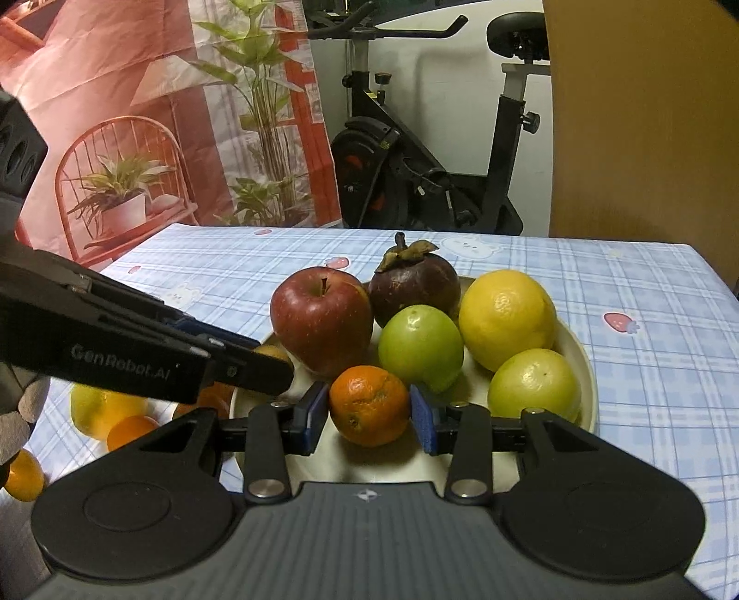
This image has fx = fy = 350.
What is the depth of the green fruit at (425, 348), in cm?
17.7
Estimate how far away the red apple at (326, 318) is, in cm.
19.6
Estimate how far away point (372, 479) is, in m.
0.15
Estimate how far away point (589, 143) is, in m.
0.34
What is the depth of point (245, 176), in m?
0.98
